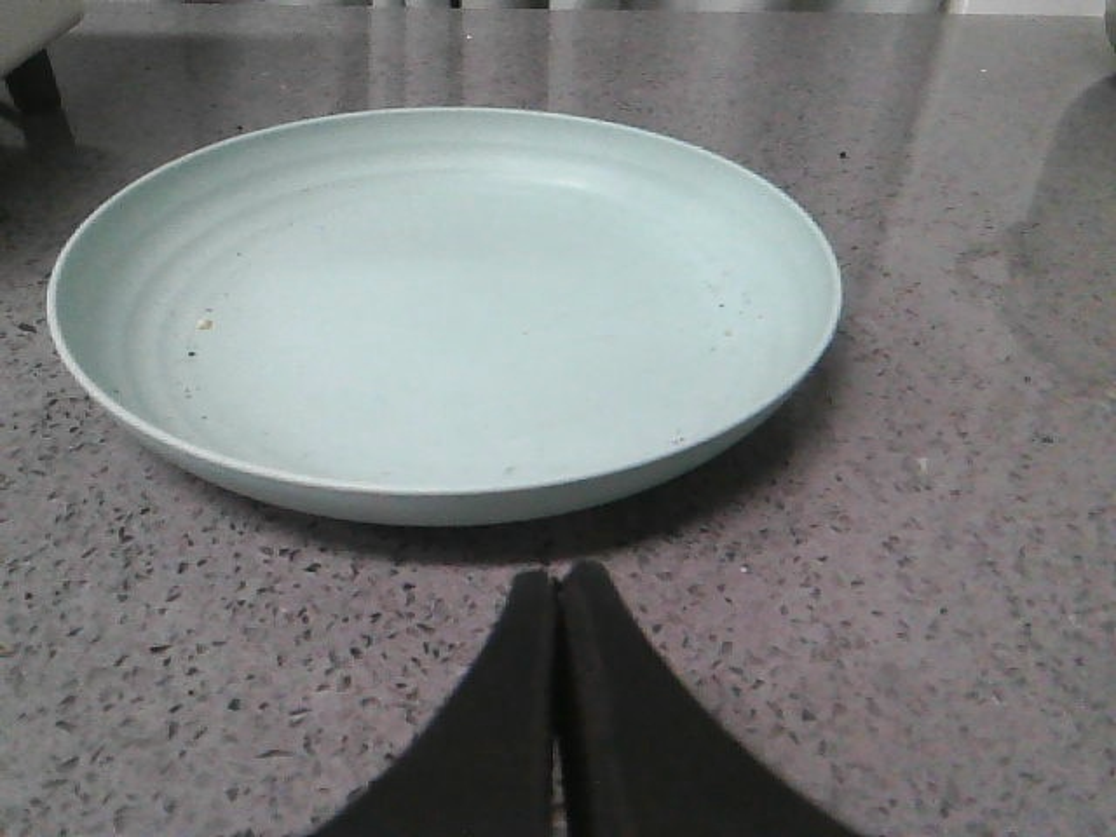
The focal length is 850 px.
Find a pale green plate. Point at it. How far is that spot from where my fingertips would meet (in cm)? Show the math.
Where the fingertips would meet: pixel (570, 632), depth ≈ 11.7 cm
Pale green plate: pixel (445, 306), depth ≈ 25.2 cm
Forward = object depth - fingertip depth = 25.2 - 11.7 = 13.5 cm
Right of the fingertips ≈ -3.6 cm
Down from the fingertips ≈ -6.0 cm
Straight-line distance = √(forward² + right² + down²) = √(13.5² + (-3.6)² + (-6.0)²) = 15.2 cm
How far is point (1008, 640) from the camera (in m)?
0.169
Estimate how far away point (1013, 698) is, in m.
0.159
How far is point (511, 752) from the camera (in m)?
0.072
